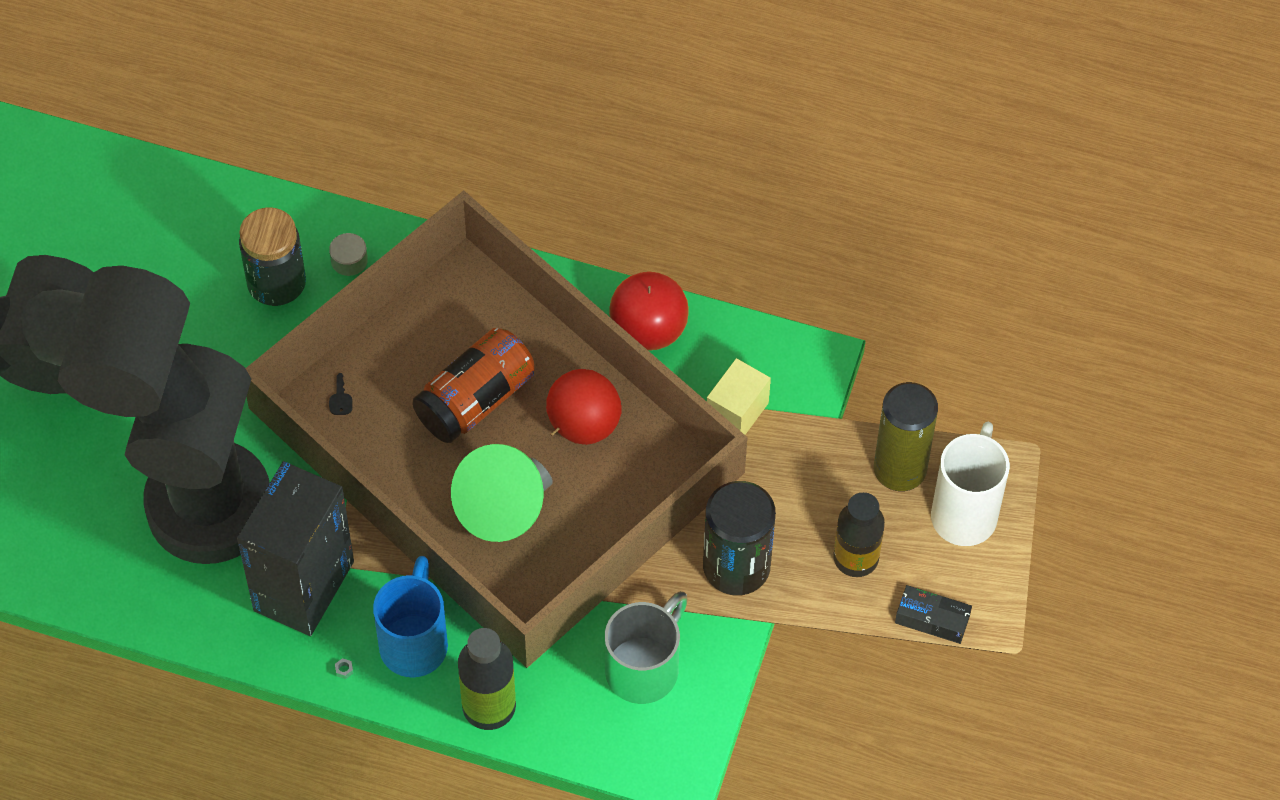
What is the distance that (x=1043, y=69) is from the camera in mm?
4538

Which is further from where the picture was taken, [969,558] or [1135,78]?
[1135,78]

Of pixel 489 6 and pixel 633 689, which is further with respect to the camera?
pixel 489 6

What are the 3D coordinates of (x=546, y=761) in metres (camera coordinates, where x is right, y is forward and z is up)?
(-0.088, 3.066, -0.341)

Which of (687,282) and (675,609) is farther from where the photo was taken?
(687,282)

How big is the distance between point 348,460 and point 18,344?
0.335m

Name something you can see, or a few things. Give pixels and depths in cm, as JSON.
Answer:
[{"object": "can", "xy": [738, 537], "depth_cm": 304.4}, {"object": "jar", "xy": [474, 385], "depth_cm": 318.9}]

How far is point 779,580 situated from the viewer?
3158 millimetres

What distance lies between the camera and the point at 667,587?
3.154 m

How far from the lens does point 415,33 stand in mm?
4560

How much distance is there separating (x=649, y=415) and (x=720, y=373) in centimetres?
8.8

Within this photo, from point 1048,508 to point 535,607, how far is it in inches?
48.77

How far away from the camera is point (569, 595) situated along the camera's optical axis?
3.066m

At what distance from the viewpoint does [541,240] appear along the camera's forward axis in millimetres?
4396

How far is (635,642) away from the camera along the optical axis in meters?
3.122

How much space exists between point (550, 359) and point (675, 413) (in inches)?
5.69

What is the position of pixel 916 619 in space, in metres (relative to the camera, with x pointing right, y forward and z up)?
(0.265, 3.112, -0.210)

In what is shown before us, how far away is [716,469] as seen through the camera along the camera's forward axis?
10.314ft
